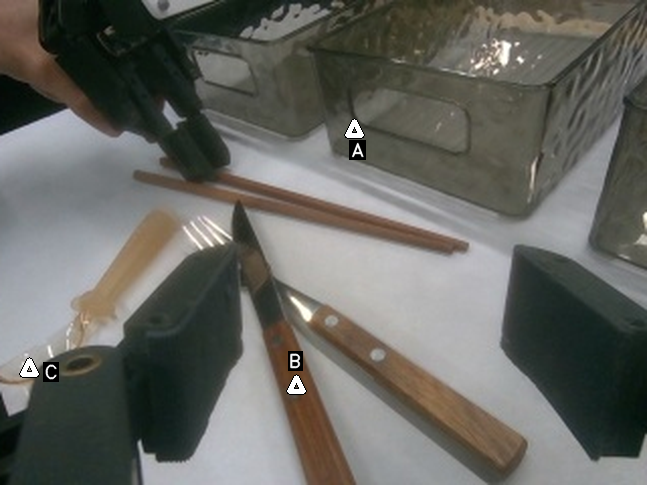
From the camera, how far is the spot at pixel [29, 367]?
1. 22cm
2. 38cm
1
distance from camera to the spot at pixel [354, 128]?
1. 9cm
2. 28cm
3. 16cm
2
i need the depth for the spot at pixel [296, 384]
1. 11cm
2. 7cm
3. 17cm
3
